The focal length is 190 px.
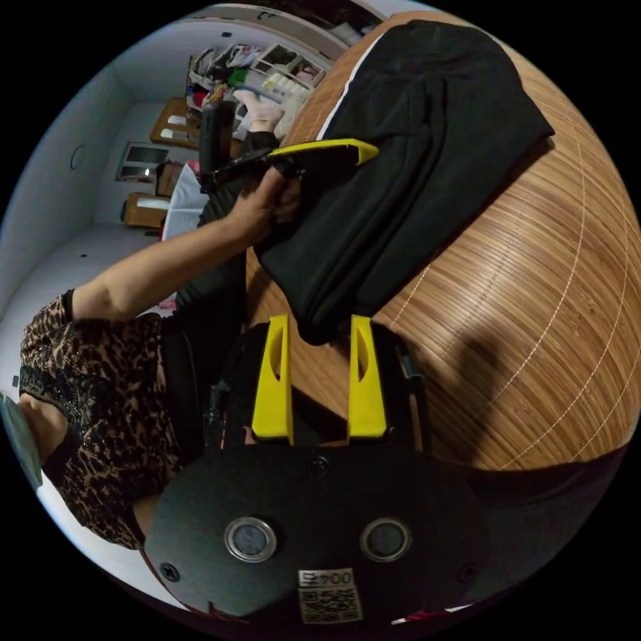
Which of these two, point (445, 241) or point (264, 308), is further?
point (264, 308)

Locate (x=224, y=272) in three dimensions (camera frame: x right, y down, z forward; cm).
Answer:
(-26.9, -14.5, 45.4)

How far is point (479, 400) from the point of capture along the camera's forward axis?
0.429 ft

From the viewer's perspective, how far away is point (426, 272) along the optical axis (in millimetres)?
168

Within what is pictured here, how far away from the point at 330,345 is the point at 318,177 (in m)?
0.244

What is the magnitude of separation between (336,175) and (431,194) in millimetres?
129

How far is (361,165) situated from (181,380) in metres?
0.459

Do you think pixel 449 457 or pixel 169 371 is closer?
pixel 449 457

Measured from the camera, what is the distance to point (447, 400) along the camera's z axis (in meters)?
0.154

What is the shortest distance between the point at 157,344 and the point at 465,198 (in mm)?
517

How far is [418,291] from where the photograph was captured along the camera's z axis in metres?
0.176

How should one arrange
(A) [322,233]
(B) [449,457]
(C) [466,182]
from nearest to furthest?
(C) [466,182]
(B) [449,457]
(A) [322,233]

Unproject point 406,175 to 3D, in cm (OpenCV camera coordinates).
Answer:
(8.2, -15.0, 14.1)

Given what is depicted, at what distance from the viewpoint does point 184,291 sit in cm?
42.6

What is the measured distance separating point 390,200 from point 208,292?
18.19 inches

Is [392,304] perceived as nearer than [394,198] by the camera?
No

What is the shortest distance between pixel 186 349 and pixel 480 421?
19.36 inches

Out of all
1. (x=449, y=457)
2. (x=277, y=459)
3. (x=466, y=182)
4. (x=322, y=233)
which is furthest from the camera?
(x=322, y=233)

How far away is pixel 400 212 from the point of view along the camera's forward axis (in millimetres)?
160

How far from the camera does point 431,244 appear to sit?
0.487 feet

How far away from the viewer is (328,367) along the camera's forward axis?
10.48 inches

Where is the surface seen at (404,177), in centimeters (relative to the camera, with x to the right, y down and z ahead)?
(8.1, -14.9, 14.2)

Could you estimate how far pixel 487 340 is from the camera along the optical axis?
5.07 inches
